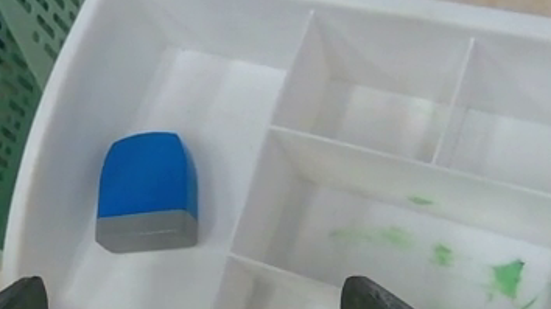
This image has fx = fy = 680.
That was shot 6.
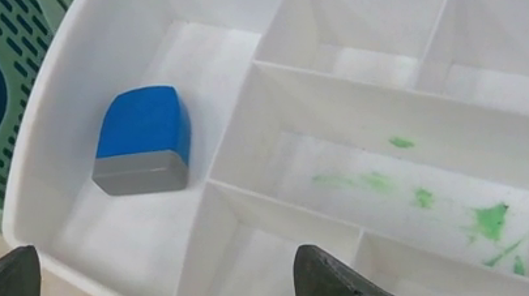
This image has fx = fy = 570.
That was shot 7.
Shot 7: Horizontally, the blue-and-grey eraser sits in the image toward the left.
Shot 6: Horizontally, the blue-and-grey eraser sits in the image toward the left.
